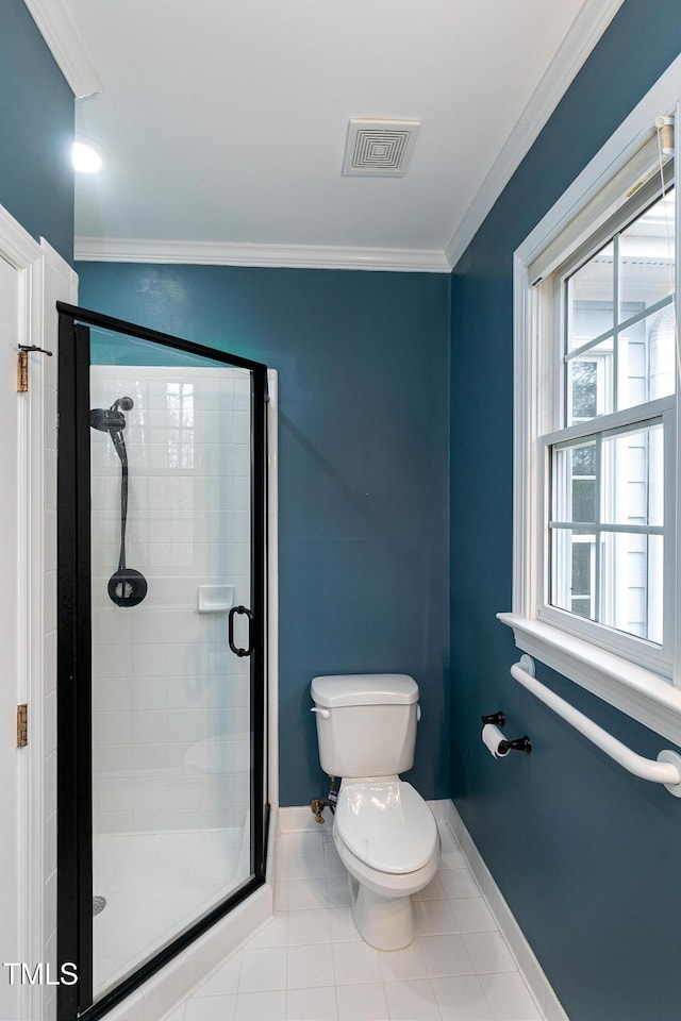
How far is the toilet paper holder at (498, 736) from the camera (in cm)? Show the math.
Opposite edges: (481, 739), (529, 739)
Real size ≈ 13.8 cm
Apparent size = 529 - 481 = 48 px
Focal length ≈ 530 px
Depth = focal length · real size / apparent size = 530 · 13.8 / 48 = 152.4 cm
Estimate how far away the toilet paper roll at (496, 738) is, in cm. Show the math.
Opposite edges: (484, 725), (506, 756)
Real size ≈ 11.3 cm
Apparent size = √((506 - 484)² + (756 - 725)²) = 38 px
Depth = focal length · real size / apparent size = 530 · 11.3 / 38 = 157.6 cm
